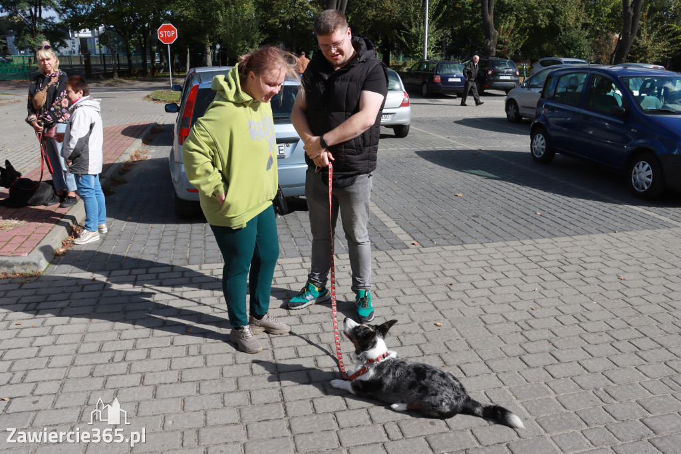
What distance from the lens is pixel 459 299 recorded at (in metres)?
4.69

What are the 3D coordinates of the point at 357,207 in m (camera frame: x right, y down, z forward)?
(0.13, -0.14, 4.06)

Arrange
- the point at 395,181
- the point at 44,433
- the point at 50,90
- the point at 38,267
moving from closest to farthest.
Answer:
the point at 44,433
the point at 38,267
the point at 50,90
the point at 395,181

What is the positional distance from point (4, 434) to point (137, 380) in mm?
747

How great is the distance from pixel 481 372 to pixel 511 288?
4.94ft

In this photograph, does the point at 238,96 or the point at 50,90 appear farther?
the point at 50,90

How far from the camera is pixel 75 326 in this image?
4.15 m

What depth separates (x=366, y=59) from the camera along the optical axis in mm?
3797

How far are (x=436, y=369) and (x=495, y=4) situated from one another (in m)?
41.0

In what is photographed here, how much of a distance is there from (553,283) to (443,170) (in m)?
4.97

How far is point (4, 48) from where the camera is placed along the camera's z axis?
51250 millimetres

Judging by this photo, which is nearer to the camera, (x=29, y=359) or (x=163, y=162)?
(x=29, y=359)

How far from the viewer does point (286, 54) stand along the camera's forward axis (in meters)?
3.46

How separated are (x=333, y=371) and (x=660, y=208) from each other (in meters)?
5.98

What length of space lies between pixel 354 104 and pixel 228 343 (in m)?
1.91

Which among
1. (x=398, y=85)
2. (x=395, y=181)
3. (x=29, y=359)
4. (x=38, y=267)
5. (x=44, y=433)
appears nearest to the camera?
(x=44, y=433)

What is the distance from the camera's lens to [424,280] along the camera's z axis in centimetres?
508

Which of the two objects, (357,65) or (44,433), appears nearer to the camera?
(44,433)

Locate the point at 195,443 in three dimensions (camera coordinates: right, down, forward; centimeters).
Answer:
(-77, 114, 292)

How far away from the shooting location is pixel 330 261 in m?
4.45

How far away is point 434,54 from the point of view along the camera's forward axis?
36750 millimetres

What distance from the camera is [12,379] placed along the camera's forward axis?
136 inches

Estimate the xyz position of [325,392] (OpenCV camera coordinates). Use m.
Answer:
(-0.09, 1.02, 3.39)
